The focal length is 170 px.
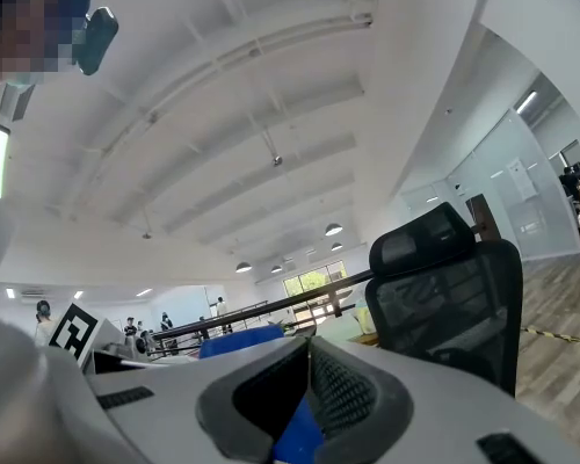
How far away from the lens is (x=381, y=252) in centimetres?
56.8

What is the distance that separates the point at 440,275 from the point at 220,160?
363.2 centimetres

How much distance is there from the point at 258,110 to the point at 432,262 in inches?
118.72

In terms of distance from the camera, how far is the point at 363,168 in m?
3.98

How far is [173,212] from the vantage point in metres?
4.02

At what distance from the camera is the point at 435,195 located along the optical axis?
3.37 meters

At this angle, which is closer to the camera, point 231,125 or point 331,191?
point 231,125

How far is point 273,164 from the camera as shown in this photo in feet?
8.40

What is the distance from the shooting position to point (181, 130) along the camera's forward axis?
2346 millimetres

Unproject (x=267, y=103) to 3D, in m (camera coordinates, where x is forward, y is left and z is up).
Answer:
(2.430, 0.379, 1.957)

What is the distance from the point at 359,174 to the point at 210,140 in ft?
11.88

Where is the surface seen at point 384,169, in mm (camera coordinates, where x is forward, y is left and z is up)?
(2880, -1685, 1172)

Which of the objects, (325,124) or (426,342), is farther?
(325,124)

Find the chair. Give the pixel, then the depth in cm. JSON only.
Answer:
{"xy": [451, 295], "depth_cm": 35.5}

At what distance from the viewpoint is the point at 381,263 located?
561 millimetres

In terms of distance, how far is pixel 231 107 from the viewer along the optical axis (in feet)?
7.59

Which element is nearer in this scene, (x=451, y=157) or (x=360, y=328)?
(x=360, y=328)

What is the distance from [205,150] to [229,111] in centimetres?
79.8
